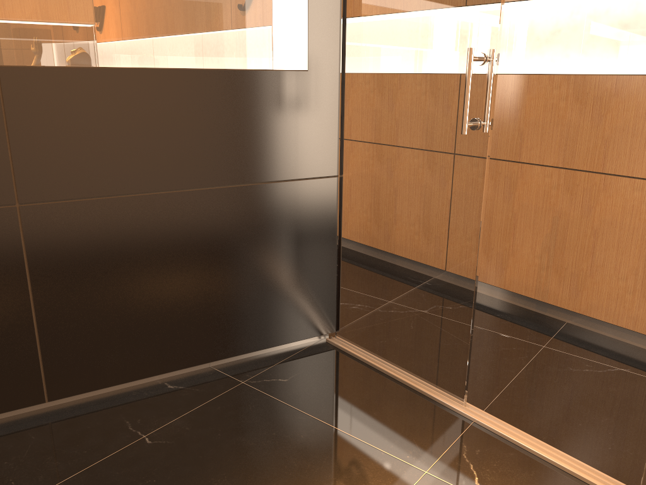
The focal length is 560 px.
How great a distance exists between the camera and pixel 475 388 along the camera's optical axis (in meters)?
2.68

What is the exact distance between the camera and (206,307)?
270 centimetres

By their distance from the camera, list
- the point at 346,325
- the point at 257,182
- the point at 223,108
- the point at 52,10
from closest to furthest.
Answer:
the point at 52,10 < the point at 223,108 < the point at 257,182 < the point at 346,325

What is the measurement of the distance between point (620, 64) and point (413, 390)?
6.47ft

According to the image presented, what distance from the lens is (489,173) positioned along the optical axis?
11.8 feet

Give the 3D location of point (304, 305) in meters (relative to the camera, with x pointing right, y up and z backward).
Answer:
(-0.10, -0.34, -2.98)

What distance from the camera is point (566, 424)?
2.41 metres

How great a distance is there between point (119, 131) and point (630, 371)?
2.71 m

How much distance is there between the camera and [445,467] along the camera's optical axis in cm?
214

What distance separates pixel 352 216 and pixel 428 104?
73 centimetres

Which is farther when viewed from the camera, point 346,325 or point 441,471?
point 346,325

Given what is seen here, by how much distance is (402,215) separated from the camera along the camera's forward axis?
2.58 m

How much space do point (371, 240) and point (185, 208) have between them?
0.91 meters

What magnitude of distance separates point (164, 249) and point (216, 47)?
0.92 m

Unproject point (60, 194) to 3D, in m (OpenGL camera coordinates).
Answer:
(-1.06, 0.19, -2.25)

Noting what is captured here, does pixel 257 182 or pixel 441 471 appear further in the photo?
pixel 257 182

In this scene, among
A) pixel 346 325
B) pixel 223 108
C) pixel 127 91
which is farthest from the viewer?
pixel 346 325

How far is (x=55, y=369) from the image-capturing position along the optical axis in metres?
2.42

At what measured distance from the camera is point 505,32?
334 centimetres

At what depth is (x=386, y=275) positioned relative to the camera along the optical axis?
274cm

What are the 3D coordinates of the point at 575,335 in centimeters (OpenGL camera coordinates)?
(146, -54, -324)

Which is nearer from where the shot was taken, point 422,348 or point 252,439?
point 252,439

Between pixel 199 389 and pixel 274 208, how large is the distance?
933 mm
